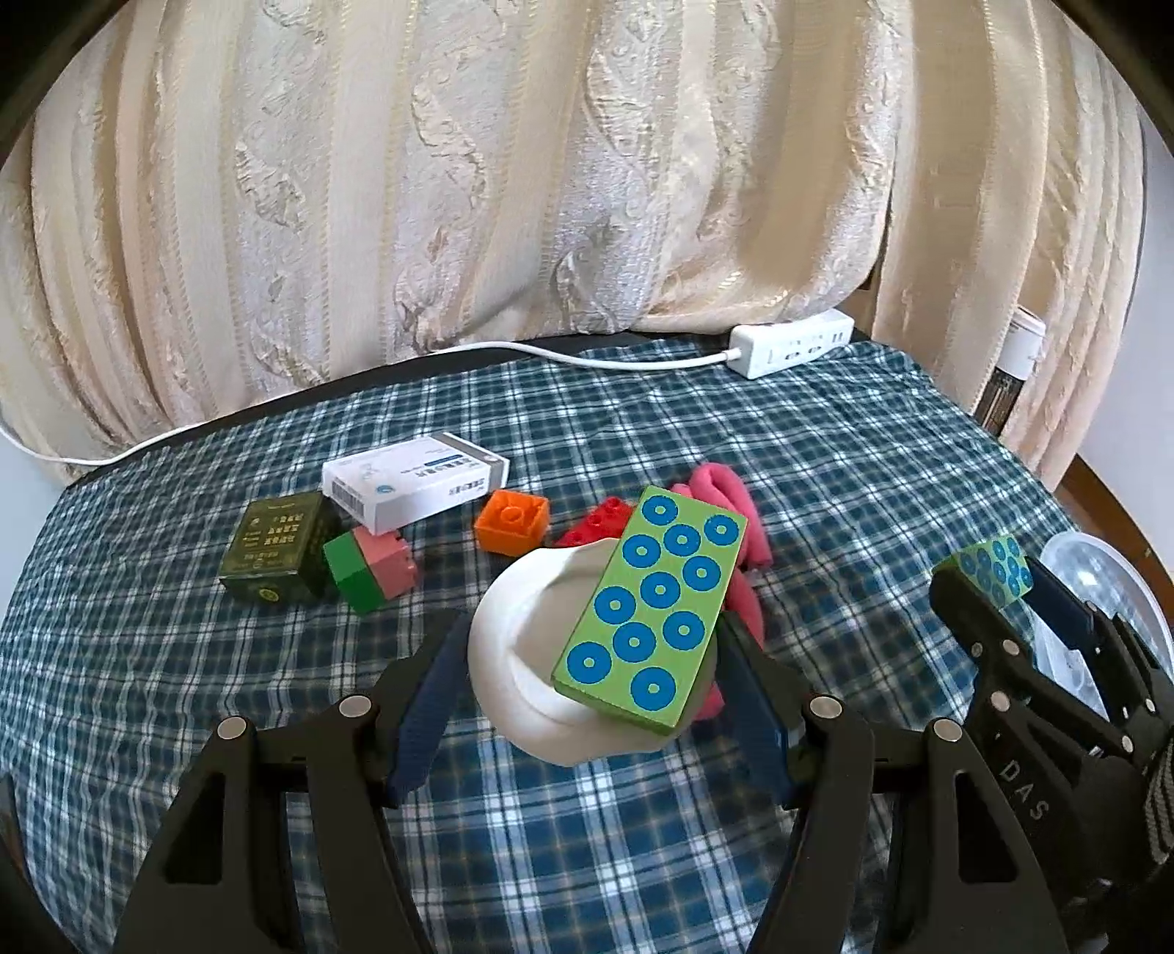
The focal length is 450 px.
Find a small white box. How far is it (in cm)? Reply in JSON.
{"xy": [393, 485], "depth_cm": 22.3}
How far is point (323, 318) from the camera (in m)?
0.37
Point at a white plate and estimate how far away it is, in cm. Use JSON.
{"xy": [532, 607], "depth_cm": 11.9}
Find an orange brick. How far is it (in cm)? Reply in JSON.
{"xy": [511, 525], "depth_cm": 24.1}
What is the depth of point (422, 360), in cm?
42.8
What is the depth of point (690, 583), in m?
0.11
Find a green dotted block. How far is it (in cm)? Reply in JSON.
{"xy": [633, 654], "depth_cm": 9.6}
